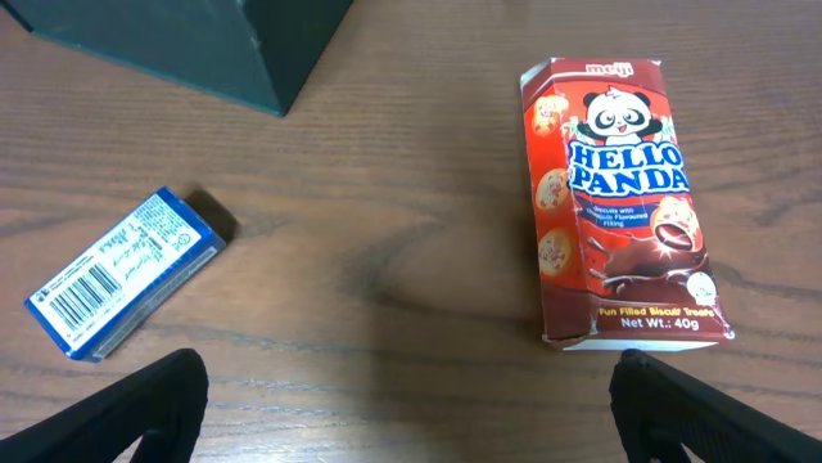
| end effector to the Hello Panda box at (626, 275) axial | 77 mm |
| lateral correction for the Hello Panda box | 90 mm right |
